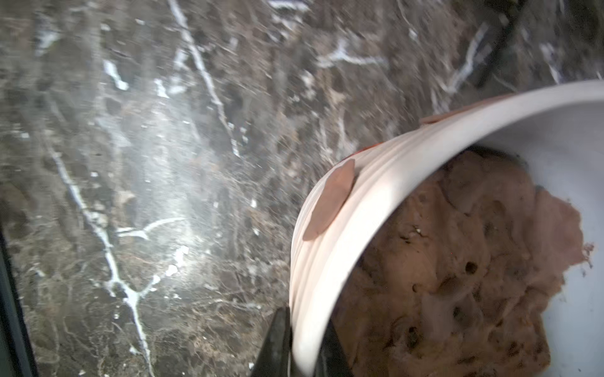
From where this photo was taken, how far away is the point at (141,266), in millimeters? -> 229 mm
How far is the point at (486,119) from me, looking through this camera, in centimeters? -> 6.3 cm
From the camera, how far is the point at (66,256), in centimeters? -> 22.3 cm
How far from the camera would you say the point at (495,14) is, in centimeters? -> 23.2 cm
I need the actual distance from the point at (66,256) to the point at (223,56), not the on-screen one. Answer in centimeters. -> 25.7 cm
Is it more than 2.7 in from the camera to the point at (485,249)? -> yes
